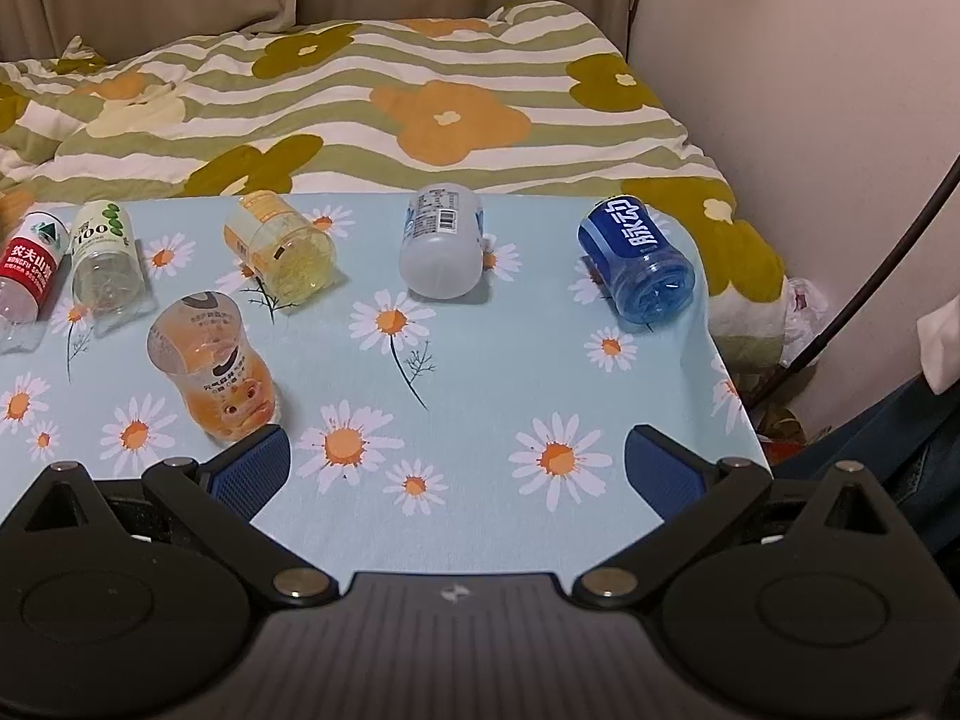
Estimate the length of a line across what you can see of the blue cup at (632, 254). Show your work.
Real size ≈ 10.7 cm
Opposite edges: (600, 202), (673, 321)
Size in pixels = √((673 - 600)² + (321 - 202)²) = 140 px
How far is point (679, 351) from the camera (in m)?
0.36
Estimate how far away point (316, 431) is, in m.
0.32
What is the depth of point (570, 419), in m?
0.33
